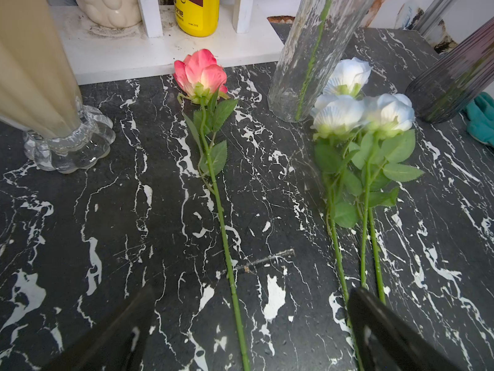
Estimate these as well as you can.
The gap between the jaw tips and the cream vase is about 21.2 cm.
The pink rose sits 27.3 cm from the gripper's fingertips.
